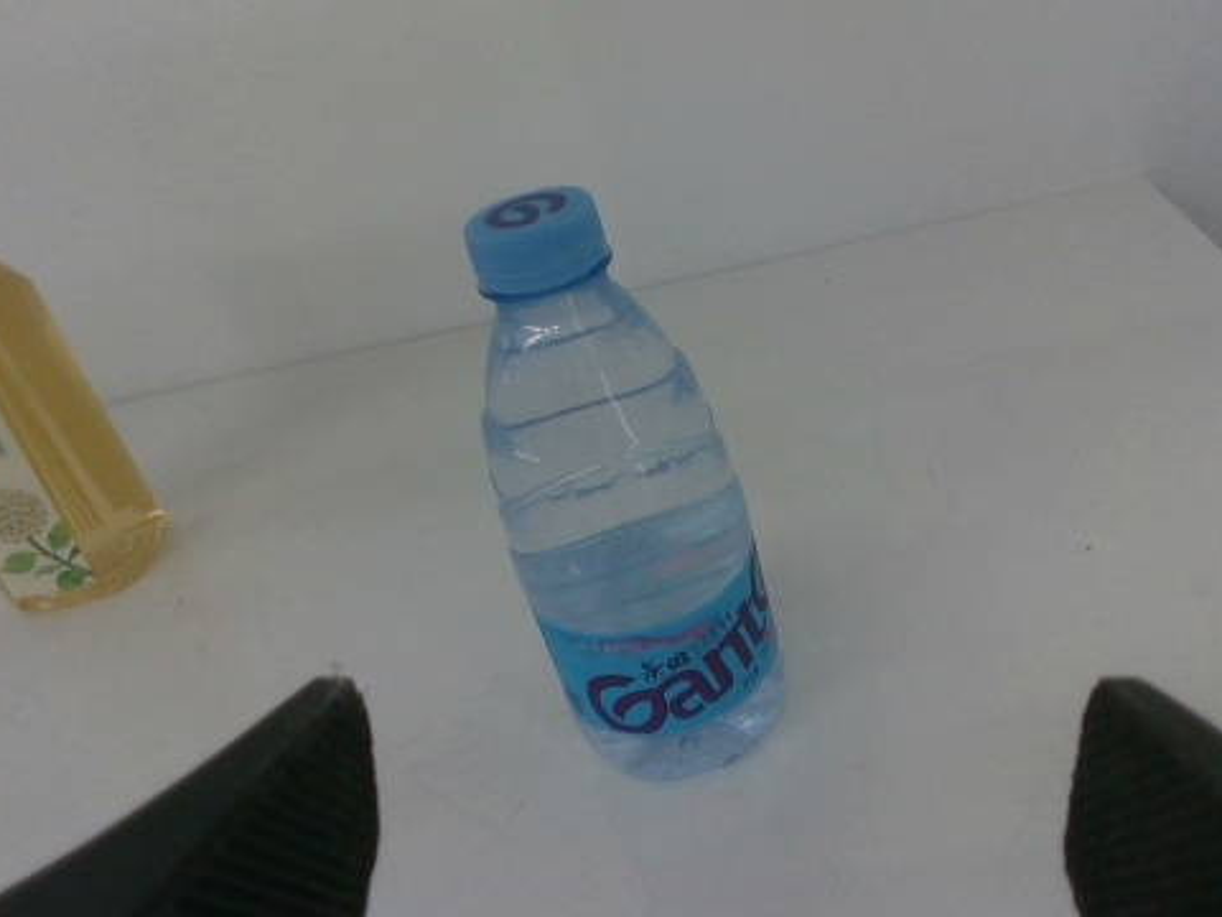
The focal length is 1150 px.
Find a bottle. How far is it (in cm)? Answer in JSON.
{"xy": [607, 459], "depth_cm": 27.8}
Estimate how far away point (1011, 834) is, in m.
0.286
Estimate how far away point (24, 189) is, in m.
0.608
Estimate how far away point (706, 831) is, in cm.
30.9
